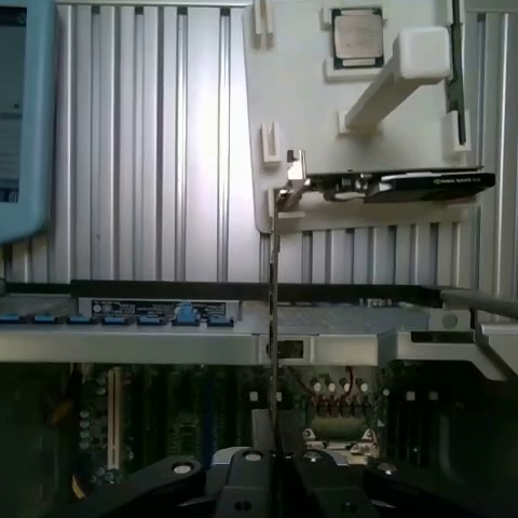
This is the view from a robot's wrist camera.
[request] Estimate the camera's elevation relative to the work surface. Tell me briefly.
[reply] It's 39.4cm up.
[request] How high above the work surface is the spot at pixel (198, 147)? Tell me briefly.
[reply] Its height is 0.0cm.
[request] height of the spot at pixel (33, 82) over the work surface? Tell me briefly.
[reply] It's 4.0cm up.
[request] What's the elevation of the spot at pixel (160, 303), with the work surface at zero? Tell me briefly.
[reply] It's 1.6cm up.
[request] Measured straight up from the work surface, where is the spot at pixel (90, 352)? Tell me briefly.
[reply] Its height is 16.9cm.
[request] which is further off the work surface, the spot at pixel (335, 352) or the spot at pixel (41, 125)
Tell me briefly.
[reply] The spot at pixel (335, 352) is higher.
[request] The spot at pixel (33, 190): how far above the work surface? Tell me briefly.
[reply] It's 4.1cm up.
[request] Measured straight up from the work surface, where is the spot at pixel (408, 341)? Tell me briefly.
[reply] It's 15.4cm up.
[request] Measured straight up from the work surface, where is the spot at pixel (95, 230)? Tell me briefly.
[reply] Its height is 0.0cm.
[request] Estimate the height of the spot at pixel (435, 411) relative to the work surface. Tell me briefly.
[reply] It's 2.2cm up.
